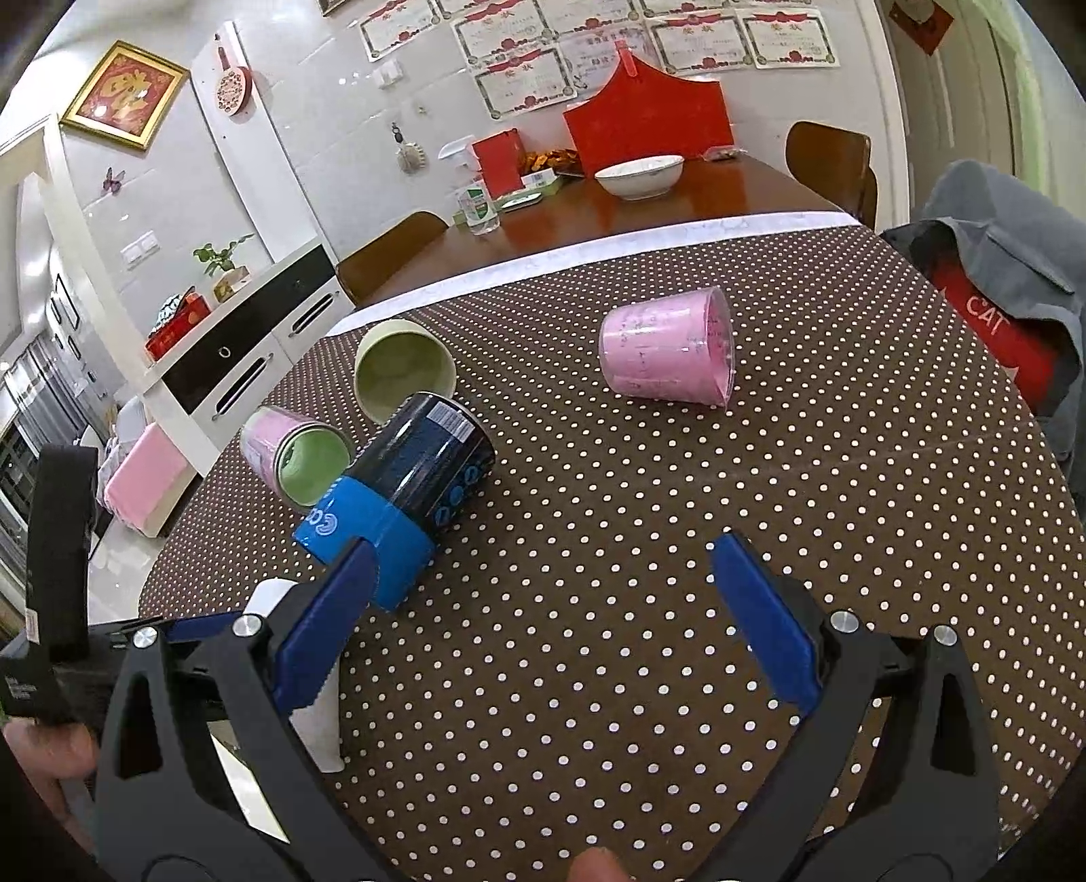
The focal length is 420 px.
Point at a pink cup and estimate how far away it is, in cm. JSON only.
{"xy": [669, 347], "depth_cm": 21.0}
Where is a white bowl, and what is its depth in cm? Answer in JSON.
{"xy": [639, 179], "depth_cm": 61.2}
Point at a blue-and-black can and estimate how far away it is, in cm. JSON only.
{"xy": [405, 488], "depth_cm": 19.2}
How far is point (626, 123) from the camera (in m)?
0.852
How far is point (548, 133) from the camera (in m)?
1.066
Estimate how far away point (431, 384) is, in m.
0.323
